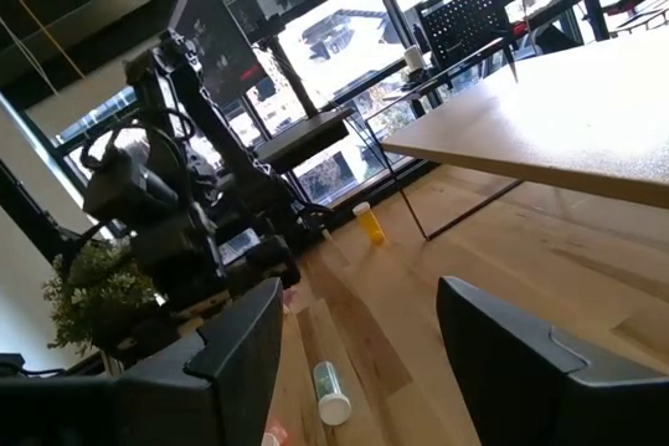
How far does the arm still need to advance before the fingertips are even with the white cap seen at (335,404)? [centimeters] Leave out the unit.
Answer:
16.3
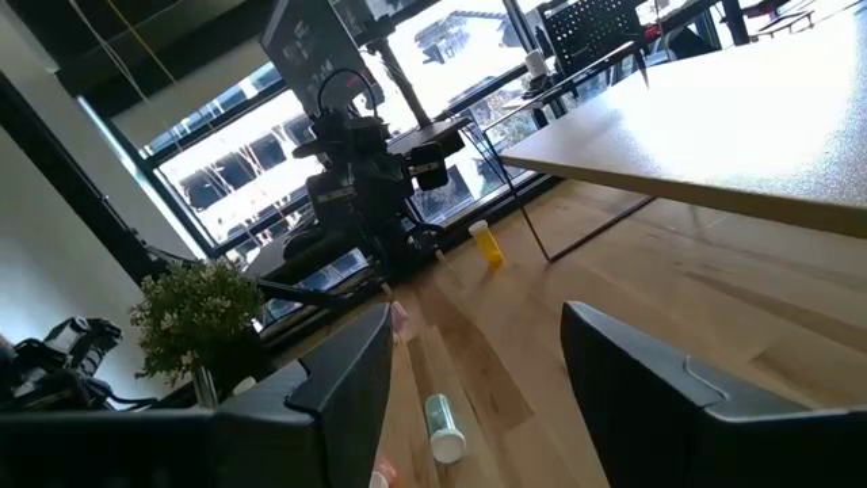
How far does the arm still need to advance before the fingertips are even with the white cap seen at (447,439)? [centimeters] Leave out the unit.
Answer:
16.4
